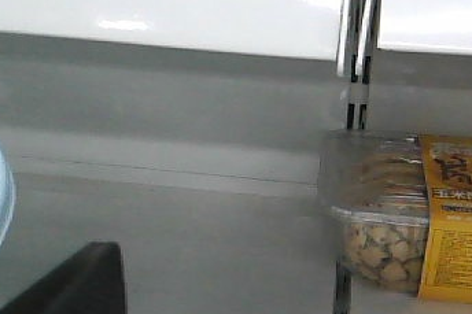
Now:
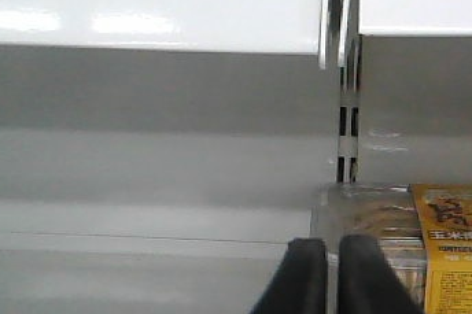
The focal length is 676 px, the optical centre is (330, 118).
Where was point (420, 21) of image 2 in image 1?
[439, 39]
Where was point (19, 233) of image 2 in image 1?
[37, 160]
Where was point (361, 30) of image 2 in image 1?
[380, 45]
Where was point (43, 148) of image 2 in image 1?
[59, 80]
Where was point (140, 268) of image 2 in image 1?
[153, 200]
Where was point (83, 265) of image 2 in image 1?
[98, 194]
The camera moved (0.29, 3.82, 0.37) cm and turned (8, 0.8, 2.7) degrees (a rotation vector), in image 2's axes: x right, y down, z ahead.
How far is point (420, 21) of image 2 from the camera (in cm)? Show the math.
In image 1: (439, 39)
Lens distortion: small
Corrected for the turn = (439, 39) rotated by (-8, -0.8, -2.7) degrees = (427, 129)
Disparity in y = 129 - 21 = 108 px
Pixels from centre = 129 - 118 = 11 px
Depth = (focal length * move down - pixels from centre * move ahead) / disparity = (676 * 3.82 - 11 * 0.37) / 108 = (2582.32 - 4.07) / 108 = 2578.25 / 108 = 23.9 cm
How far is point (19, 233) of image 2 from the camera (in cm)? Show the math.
In image 1: (37, 160)
Lens distortion: small
Corrected for the turn = (37, 160) rotated by (-8, -0.8, -2.7) degrees = (24, 271)
Disparity in y = 271 - 233 = 38 px
Pixels from centre = 271 - 118 = 153 px
Depth = (focal length * move down - pixels from centre * move ahead) / disparity = (676 * 3.82 - 153 * 0.37) / 38 = (2582.32 - 56.61) / 38 = 2525.71 / 38 = 66.5 cm
